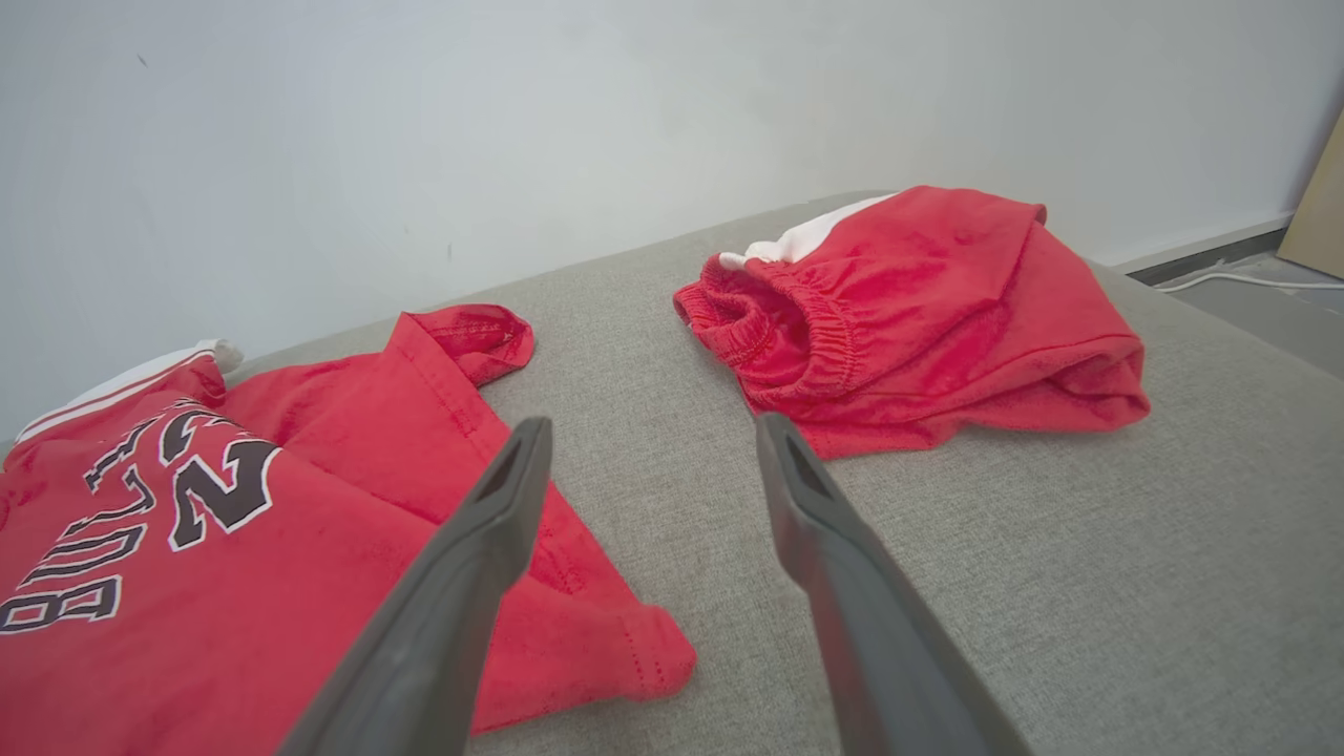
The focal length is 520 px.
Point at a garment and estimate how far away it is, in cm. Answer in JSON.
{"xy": [222, 518], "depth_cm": 20.7}
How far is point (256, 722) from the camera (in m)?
0.151
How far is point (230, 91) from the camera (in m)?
0.440
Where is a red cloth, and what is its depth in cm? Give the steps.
Pixel: (940, 323)
Endpoints: (700, 340), (1106, 299)
Size in pixels = sqrt((1106 - 700)^2 + (340 - 299)^2) = 408 px
Real size: about 14.9 cm
Distance = focal length * real size / size in pixels = 520 * 14.9 / 408 = 19.0 cm
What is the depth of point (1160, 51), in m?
0.533
